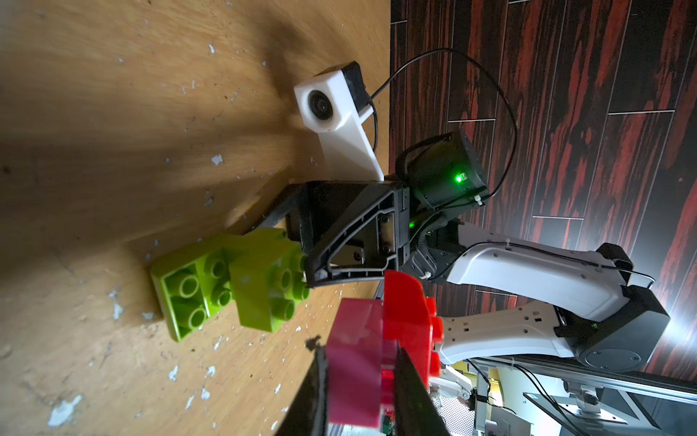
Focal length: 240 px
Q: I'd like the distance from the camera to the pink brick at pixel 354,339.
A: around 99 millimeters
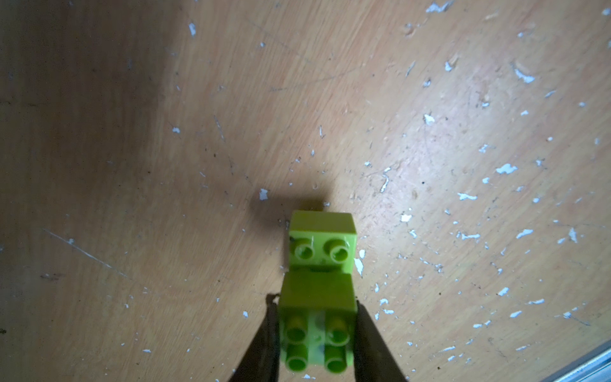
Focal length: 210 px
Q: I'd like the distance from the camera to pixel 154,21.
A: around 95 millimeters
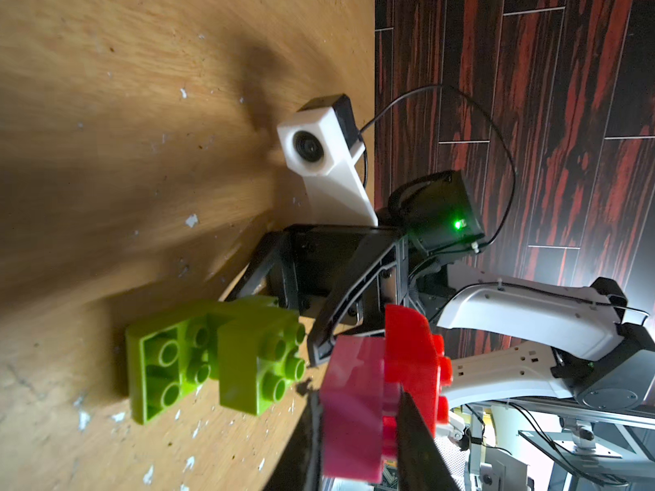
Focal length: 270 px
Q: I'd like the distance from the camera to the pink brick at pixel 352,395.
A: around 86 millimeters
